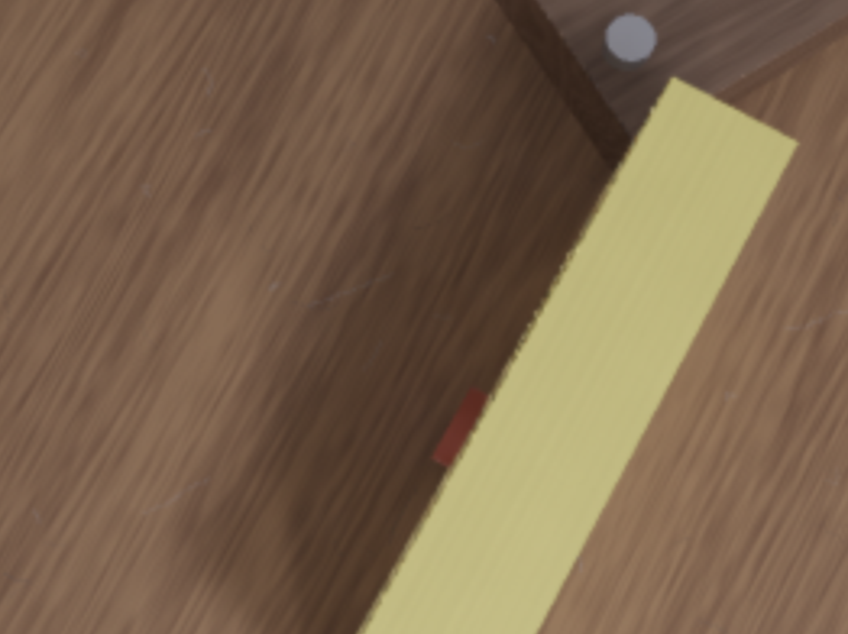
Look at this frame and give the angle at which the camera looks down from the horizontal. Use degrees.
78
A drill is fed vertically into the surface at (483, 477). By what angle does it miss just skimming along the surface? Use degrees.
90
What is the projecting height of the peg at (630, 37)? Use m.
0.009
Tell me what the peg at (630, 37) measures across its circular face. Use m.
0.016
